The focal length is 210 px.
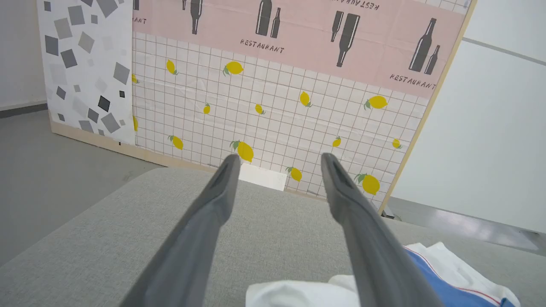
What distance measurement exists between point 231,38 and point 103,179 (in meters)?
0.820

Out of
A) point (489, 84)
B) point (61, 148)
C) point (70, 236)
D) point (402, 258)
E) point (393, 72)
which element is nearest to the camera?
point (402, 258)

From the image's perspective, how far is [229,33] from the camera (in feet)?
2.632

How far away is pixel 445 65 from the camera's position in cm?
73.3

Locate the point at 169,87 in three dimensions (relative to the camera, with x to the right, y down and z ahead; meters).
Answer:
(-0.455, -0.258, 0.920)

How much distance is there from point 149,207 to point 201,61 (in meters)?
0.693

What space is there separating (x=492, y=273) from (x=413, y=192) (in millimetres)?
853

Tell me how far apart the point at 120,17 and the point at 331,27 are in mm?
854

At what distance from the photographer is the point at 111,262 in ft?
0.790

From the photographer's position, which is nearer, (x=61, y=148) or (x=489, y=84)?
(x=489, y=84)

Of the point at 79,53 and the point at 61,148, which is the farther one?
the point at 61,148

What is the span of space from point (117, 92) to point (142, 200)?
86.9 centimetres

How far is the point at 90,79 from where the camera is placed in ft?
3.160

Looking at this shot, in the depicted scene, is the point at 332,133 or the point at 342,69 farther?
the point at 332,133

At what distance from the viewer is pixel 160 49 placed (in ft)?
2.838

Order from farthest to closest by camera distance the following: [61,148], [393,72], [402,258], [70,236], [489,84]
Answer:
[61,148]
[489,84]
[393,72]
[70,236]
[402,258]

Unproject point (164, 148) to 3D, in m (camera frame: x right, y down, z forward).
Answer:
(-0.542, 0.014, 1.040)

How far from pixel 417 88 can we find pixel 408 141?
0.690 ft

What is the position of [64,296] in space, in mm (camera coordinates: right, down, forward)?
(-214, 156, 197)

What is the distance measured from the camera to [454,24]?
0.685 m

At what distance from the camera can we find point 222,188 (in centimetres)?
8.3

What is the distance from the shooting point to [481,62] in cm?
85.3

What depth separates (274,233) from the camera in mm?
328
